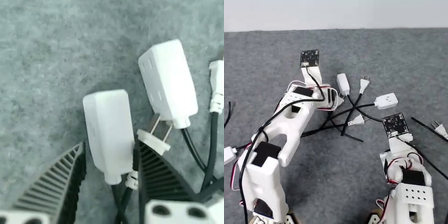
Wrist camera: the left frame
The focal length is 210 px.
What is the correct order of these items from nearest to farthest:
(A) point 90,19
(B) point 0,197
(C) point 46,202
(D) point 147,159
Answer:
1. (C) point 46,202
2. (D) point 147,159
3. (B) point 0,197
4. (A) point 90,19

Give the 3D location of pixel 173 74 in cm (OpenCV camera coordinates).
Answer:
(3.9, -2.4, 13.6)

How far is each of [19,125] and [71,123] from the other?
34 mm

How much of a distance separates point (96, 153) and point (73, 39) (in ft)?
0.278

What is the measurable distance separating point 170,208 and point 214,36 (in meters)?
0.158

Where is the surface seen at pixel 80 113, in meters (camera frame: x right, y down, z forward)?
(-0.022, 0.001, 0.149)

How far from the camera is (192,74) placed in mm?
171

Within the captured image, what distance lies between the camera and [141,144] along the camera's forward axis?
12.5cm

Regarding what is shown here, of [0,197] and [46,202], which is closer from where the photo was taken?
[46,202]

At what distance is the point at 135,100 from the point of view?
0.522 feet

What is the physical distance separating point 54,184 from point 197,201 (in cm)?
5.7

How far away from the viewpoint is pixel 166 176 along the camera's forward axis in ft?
0.310

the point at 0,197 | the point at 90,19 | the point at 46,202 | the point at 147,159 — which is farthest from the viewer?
the point at 90,19

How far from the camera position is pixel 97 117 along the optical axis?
0.120 metres

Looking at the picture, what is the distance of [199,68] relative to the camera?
0.569 feet

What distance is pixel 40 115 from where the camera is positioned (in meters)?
0.144

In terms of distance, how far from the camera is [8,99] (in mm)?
141

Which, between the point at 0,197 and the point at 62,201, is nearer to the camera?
the point at 62,201

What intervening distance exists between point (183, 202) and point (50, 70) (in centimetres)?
11.8

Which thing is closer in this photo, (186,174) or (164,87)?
(164,87)

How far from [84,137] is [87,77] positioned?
44 mm

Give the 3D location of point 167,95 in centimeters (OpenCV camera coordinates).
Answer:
(3.6, -1.0, 13.7)

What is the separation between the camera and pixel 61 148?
5.66 inches
